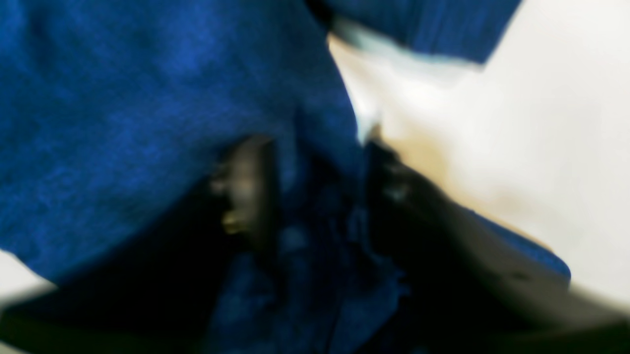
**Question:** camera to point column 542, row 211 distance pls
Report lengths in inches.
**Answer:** About 5.0 in from the camera.

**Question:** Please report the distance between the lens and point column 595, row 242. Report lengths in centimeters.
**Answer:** About 13.3 cm.

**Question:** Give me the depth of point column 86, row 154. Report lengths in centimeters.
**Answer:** I'd estimate 9.9 cm.

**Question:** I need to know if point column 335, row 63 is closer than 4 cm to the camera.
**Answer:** No.

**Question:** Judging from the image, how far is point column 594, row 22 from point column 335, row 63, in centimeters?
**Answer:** The distance is about 9.7 cm.

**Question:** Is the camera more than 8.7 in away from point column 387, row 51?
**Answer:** No.

